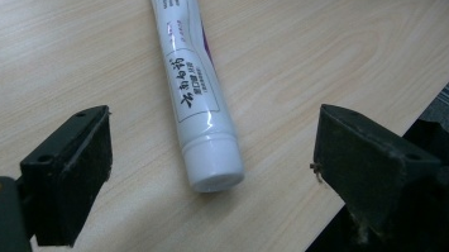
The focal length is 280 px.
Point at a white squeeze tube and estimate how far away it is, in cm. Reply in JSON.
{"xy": [206, 131], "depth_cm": 13.2}
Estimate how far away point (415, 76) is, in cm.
20.8
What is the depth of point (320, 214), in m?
0.141
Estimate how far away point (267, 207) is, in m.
0.141
